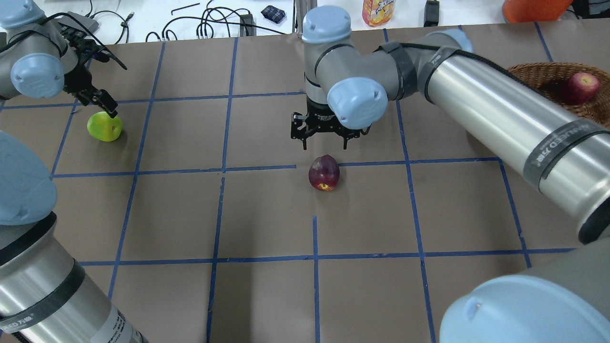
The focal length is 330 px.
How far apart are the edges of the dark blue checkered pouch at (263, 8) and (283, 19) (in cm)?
8.8
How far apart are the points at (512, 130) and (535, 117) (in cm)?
2.4
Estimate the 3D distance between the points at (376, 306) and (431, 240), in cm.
20.1
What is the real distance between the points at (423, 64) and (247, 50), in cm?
73.2
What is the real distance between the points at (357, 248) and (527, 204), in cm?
42.9
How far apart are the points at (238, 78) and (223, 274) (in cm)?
57.8
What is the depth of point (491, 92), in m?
0.38
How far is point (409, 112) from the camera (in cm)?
94.0
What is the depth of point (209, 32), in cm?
116.6
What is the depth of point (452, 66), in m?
0.43
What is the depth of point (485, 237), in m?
0.79
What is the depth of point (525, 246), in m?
0.77
